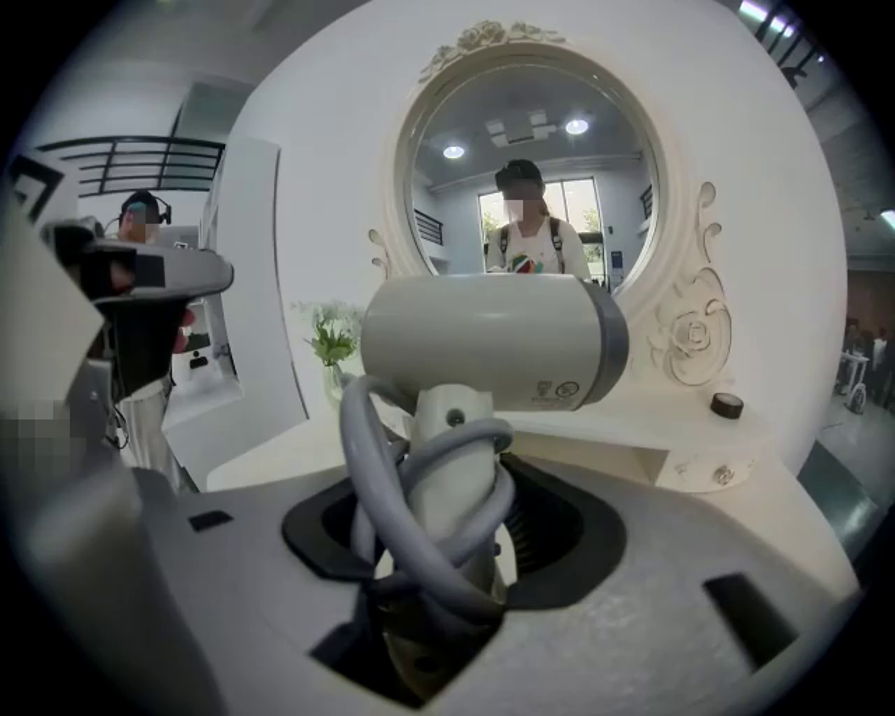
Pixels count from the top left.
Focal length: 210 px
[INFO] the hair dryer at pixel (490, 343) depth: 9.2 cm
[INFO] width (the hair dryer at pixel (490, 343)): 6.6 cm
